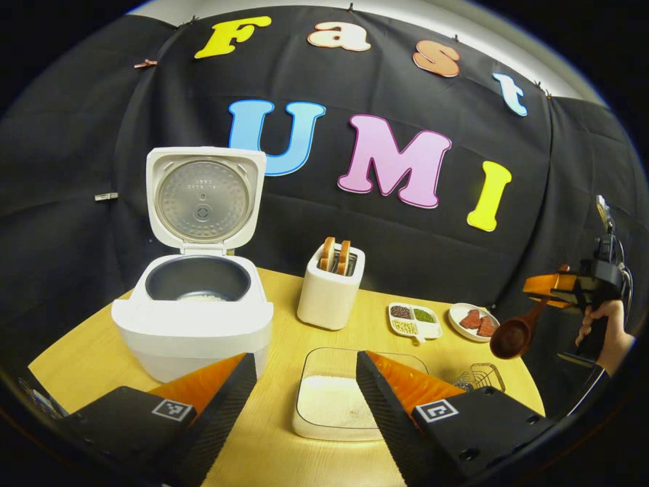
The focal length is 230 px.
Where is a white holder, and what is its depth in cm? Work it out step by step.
Pixel: (332, 294)
Edge pixels: (304, 276), (358, 291)
Span in the image = √((358 − 304)² + (291 − 276)²) = 56 px
True span ≈ 12.1 cm
Depth = focal length × true span ÷ span in the image = 230 × 12.1 ÷ 56 = 49.7 cm
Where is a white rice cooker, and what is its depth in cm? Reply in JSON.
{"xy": [193, 325], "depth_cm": 23.9}
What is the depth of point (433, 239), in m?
0.71
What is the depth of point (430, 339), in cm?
51.5
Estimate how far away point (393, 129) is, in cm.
60.8
